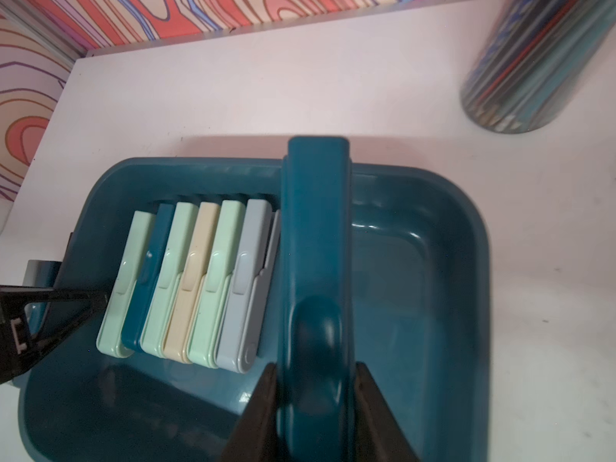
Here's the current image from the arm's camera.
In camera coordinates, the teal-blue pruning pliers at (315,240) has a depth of 8 cm.
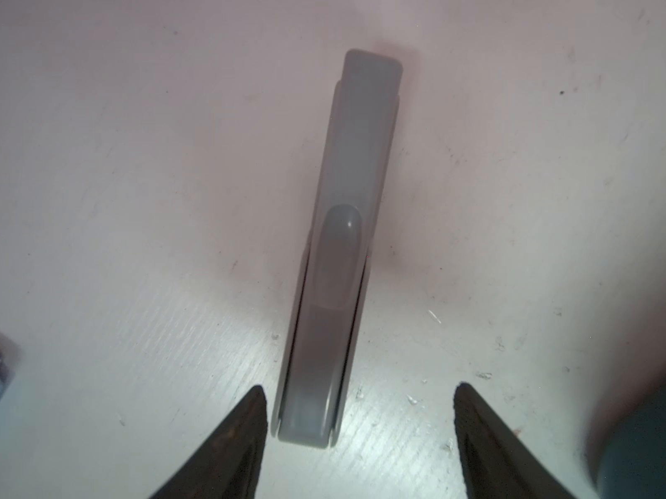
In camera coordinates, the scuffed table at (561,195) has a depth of 13 cm.
